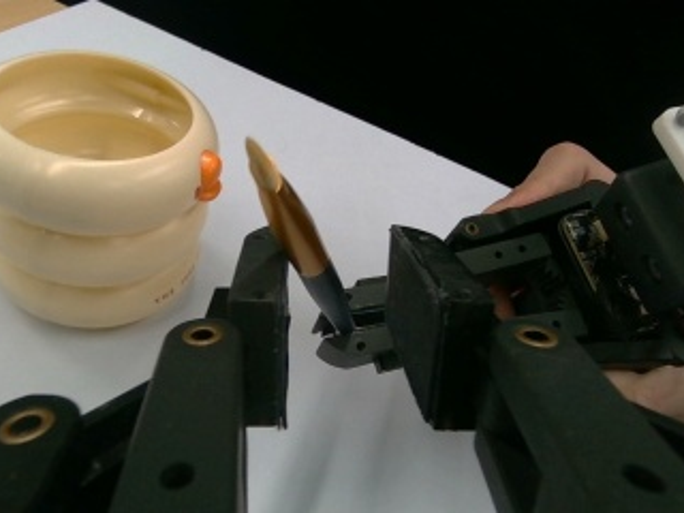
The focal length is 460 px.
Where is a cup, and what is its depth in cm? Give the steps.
Position in the image: (86, 133)
Edges: (59, 52), (136, 319)
Size in the image = sqrt((136 - 59)^2 + (319 - 52)^2) = 278 px
True size ≈ 12.5 cm
Distance from the camera = focal length * true size / size in the image = 460 * 12.5 / 278 = 20.7 cm
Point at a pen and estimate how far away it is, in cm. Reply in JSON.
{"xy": [291, 223], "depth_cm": 8.8}
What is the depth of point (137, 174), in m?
0.168
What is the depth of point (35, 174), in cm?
15.8
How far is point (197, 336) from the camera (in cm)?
7.4
